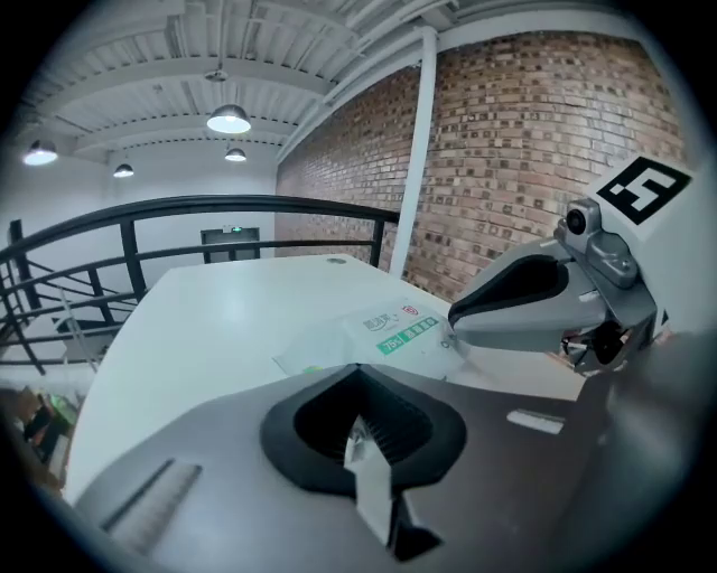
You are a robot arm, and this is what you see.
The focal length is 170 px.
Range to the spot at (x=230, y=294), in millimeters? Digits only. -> 283
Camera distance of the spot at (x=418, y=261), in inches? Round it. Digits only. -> 45
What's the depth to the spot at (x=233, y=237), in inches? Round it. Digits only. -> 197
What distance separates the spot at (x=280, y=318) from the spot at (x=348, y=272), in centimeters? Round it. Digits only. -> 26
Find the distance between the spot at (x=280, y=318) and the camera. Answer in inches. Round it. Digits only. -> 10
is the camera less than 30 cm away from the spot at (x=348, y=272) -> No
